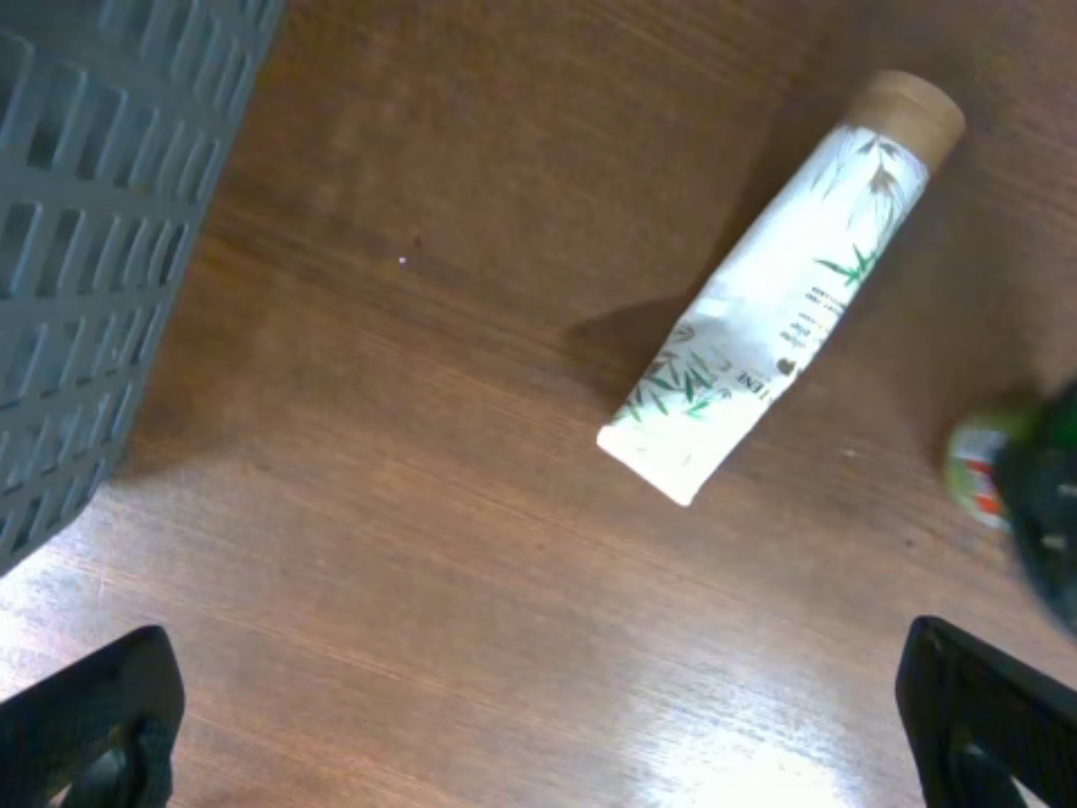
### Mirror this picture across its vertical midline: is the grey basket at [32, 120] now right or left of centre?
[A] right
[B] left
A

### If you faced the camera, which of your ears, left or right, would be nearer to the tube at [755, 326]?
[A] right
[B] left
B

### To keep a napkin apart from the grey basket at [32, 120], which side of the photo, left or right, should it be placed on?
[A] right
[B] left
A

